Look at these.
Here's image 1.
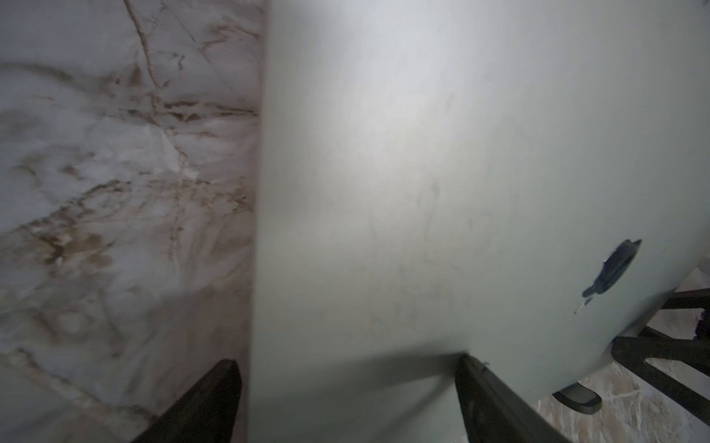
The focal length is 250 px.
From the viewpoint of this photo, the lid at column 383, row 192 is 5.4 cm away.
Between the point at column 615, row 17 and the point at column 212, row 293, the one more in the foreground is the point at column 615, row 17.
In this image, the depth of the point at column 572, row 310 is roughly 12.4 cm.
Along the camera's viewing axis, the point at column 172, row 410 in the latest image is 6.5 cm out.
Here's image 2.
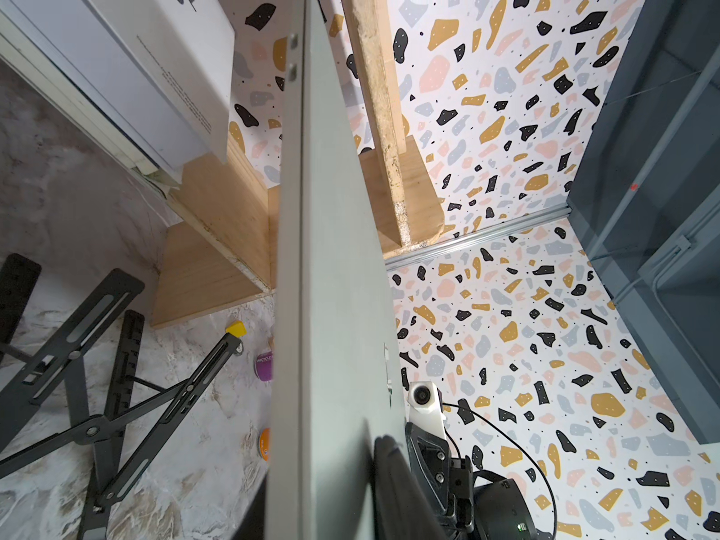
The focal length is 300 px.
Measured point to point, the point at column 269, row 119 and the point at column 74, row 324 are 48.0 cm apart.
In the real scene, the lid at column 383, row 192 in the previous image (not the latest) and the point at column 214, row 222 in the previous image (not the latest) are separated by 10.8 cm, point to point.
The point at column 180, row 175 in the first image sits 12.8 cm from the camera.
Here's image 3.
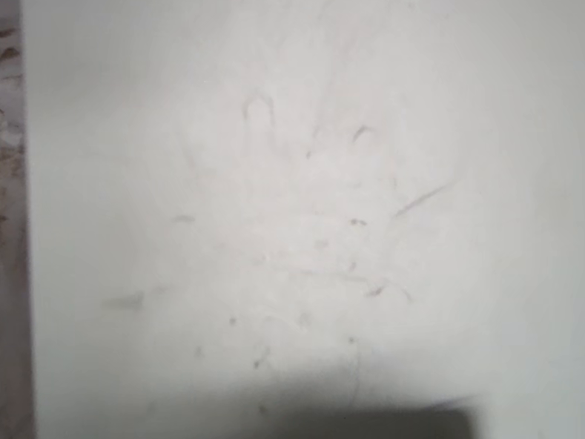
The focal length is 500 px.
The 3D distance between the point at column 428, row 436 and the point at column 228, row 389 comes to 4.2 cm.
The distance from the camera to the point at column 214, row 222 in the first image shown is 12.8 cm.
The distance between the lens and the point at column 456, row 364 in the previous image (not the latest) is 85.8 cm.
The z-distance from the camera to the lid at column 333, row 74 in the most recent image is 7.9 cm.
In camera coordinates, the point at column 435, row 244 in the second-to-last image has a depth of 98.9 cm.
